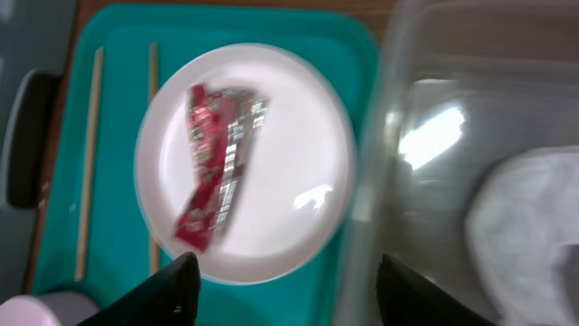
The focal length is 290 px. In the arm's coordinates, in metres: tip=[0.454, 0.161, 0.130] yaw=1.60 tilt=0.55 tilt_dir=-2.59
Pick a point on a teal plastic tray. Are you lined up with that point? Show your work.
Teal plastic tray: pixel (290, 302)
Going straight down, the gripper lands at: (335, 219)
Error right in the image ~ -0.038 m
Error up in the image ~ -0.069 m
Image right, in the arm's axes = (cos(yaw), sin(yaw)) = (cos(1.60), sin(1.60)) = (-0.029, 1.000)
Image up, in the arm's axes = (-sin(yaw), cos(yaw)) = (-1.000, -0.029)
Move = error right * image right + error up * image up = -0.038 * (-0.029, 1.000) + (-0.069) * (-1.000, -0.029) = (0.070, -0.036) m
Target = tip + move = (0.454, 0.161) + (0.070, -0.036) = (0.524, 0.125) m
Length of the move = sqrt(0.070**2 + (-0.036)**2) = 0.079 m
Lined up (within 0.02 m)? 0.079 >= 0.02, so no
